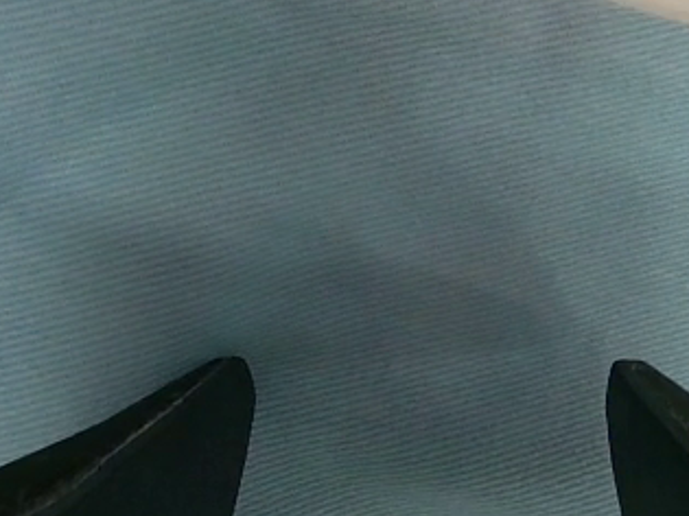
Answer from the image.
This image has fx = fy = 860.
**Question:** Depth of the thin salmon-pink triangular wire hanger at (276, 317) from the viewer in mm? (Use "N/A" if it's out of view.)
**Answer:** N/A

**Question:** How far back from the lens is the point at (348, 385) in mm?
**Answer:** 158

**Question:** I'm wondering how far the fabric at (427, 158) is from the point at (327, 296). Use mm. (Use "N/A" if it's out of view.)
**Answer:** 30

